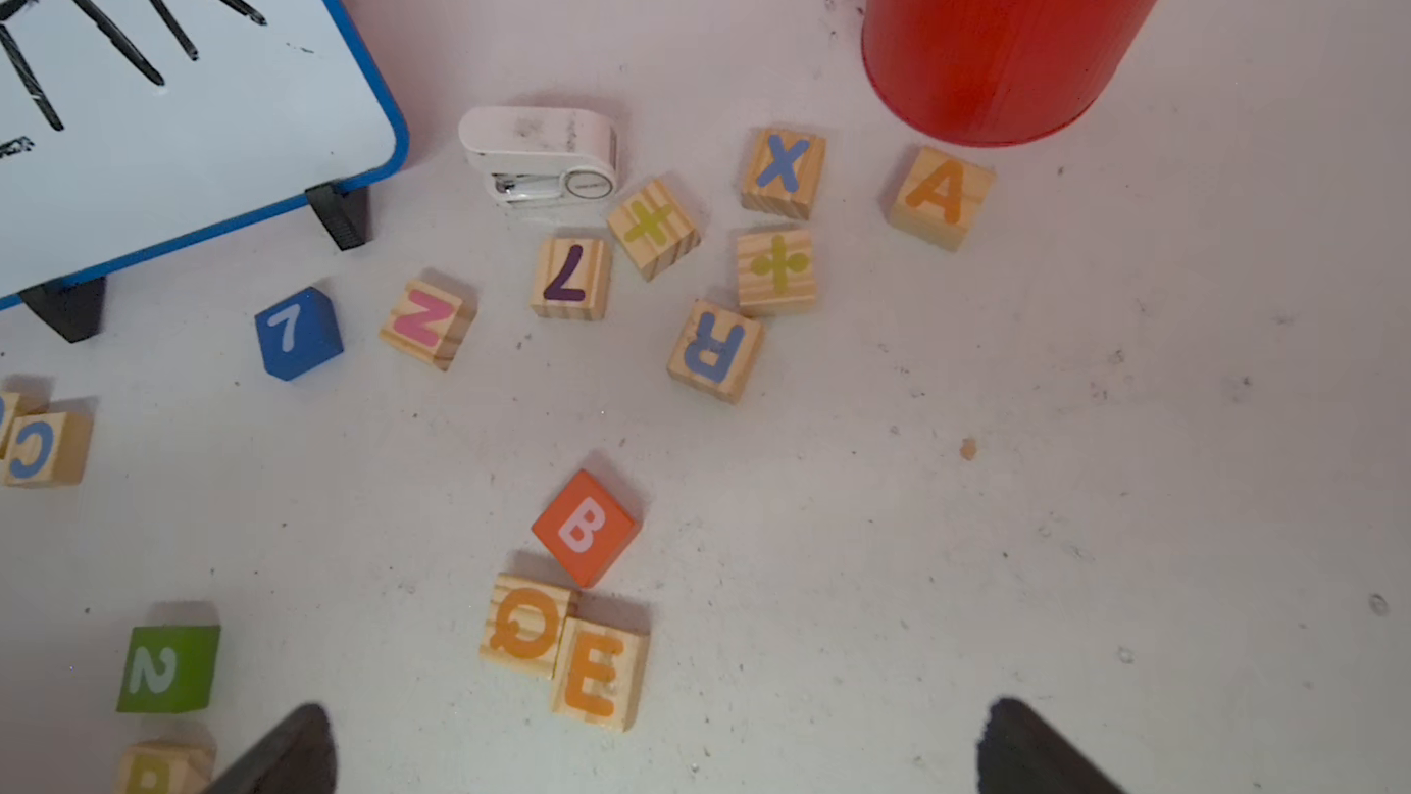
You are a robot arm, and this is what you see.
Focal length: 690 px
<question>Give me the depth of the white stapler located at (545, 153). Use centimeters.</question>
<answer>29.1 cm</answer>
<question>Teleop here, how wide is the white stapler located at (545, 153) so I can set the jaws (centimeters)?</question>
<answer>4.1 cm</answer>
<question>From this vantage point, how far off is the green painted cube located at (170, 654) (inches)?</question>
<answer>10.9 in</answer>
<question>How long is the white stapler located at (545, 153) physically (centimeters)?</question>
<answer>6.3 cm</answer>
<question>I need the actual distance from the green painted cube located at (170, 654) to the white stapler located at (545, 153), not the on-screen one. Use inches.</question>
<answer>9.6 in</answer>
